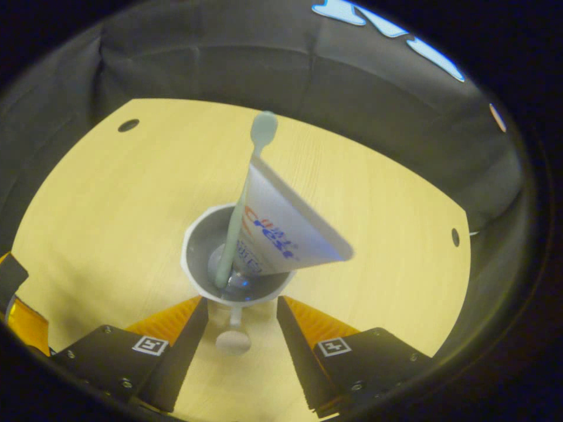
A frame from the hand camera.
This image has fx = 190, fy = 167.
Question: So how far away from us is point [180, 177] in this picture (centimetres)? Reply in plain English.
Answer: Relative to the camera, point [180, 177] sits at a depth of 24.5 cm.

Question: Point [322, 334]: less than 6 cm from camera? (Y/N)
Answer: N

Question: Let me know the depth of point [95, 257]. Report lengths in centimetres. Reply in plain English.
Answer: From where the picture was taken, point [95, 257] is about 15.4 cm away.

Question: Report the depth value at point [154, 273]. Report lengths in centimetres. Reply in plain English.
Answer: Point [154, 273] sits 17.6 cm from the camera.

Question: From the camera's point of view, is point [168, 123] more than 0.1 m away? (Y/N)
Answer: Y

